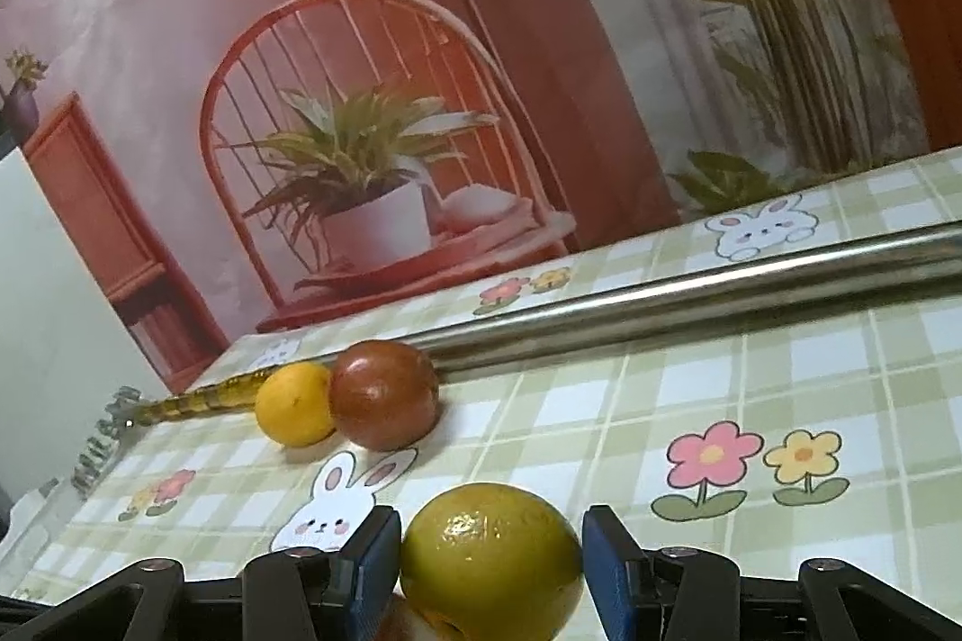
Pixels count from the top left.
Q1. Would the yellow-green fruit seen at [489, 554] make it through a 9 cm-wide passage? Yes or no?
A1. yes

